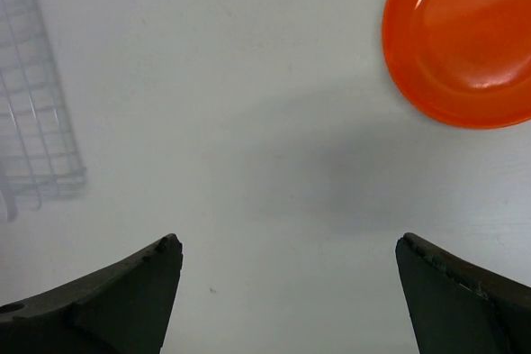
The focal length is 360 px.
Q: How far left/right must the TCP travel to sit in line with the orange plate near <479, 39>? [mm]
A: 144 millimeters to the right
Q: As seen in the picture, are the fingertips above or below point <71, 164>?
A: below
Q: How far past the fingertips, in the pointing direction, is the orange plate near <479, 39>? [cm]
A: ~17.4 centimeters
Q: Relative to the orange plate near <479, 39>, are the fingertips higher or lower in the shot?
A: lower
